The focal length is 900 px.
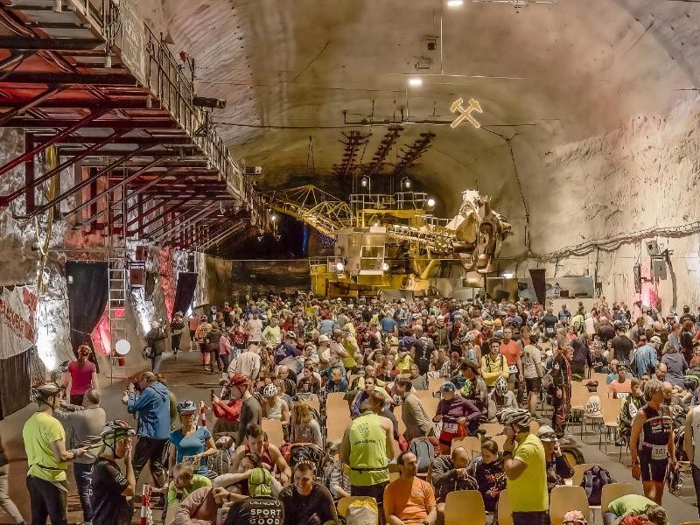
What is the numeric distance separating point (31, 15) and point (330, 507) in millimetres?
5986

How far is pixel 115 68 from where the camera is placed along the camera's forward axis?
1192 centimetres

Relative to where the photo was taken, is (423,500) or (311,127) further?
(311,127)

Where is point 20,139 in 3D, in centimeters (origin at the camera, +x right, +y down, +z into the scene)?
(-604, -225, 1656)

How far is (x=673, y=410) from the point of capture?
39.1 feet

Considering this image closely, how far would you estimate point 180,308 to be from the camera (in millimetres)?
30328

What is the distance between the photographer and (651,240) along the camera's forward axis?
2636 cm

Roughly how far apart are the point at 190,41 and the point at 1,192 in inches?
293

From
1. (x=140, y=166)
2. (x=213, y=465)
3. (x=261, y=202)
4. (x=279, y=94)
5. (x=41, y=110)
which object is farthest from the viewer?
(x=261, y=202)

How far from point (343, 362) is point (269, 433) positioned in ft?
25.5

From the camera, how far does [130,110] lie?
50.3 feet

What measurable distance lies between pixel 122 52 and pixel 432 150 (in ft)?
117

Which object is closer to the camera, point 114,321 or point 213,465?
point 213,465

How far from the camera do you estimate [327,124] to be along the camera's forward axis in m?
39.0

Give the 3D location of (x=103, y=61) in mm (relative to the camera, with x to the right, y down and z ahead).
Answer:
(-3111, -2536, 11414)

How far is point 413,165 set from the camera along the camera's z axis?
2069 inches

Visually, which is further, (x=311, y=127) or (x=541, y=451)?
(x=311, y=127)

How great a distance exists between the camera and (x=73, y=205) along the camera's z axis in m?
21.0

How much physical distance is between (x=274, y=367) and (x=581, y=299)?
1668cm

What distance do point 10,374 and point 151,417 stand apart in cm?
622

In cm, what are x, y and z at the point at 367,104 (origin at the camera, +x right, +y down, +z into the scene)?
(70, -614, 3512)

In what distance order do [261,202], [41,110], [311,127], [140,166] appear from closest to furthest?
[41,110] < [140,166] < [311,127] < [261,202]

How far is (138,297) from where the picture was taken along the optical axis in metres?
26.3
